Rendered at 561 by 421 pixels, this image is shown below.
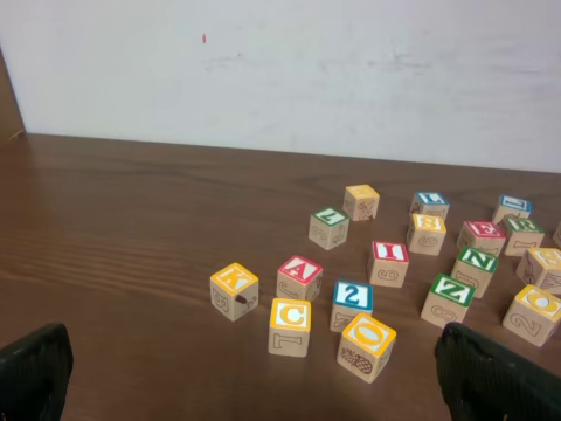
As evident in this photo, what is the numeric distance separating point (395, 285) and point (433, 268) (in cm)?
5.5

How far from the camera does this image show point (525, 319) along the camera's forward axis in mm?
311

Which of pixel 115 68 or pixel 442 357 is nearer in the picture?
pixel 442 357

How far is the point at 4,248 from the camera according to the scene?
1.233ft

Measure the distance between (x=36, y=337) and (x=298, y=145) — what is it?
1.844 ft

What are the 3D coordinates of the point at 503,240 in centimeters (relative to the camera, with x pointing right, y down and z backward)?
(21.6, 2.9, -38.5)

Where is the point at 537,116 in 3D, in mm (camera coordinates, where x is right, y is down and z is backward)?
(359, -132, -558)

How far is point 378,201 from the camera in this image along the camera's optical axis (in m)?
0.495

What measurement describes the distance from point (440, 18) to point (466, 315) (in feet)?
1.261

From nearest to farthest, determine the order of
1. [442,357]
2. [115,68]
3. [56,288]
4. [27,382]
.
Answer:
[27,382]
[442,357]
[56,288]
[115,68]

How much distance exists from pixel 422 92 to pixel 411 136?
0.213 ft

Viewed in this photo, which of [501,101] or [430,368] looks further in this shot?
[501,101]

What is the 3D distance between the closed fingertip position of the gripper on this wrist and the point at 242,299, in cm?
21.9

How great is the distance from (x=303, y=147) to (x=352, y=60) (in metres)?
0.149

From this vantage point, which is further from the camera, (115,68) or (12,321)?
(115,68)

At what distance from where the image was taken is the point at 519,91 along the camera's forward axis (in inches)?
21.44

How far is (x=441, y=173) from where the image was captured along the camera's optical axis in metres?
0.576

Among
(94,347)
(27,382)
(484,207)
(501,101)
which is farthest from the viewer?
(501,101)

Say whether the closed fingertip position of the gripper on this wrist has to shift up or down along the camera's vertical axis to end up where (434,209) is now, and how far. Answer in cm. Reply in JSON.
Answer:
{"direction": "up", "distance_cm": 3.5}

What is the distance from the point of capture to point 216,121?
613mm

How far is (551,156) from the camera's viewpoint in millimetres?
585

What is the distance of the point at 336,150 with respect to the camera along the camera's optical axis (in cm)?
61.7

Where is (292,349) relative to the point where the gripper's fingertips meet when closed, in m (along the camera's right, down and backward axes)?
(0.017, 0.069, -0.188)

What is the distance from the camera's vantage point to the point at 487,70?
0.535m

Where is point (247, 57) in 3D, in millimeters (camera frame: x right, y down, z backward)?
(-50, -225, -558)

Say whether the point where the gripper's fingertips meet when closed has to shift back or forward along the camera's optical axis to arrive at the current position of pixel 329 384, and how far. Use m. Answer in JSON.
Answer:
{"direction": "forward", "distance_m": 0.175}

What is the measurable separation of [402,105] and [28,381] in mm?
578
